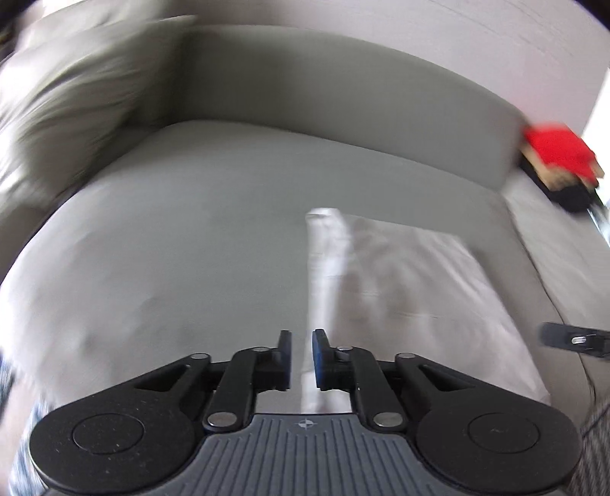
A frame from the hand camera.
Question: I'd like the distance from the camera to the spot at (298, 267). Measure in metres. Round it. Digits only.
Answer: 0.29

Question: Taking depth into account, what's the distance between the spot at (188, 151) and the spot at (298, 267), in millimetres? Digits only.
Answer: 328

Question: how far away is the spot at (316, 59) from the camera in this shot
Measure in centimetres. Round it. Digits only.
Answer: 53

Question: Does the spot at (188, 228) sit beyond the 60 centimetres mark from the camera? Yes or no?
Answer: No.

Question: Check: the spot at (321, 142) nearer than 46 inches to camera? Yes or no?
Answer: Yes.

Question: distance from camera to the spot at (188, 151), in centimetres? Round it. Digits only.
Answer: 44

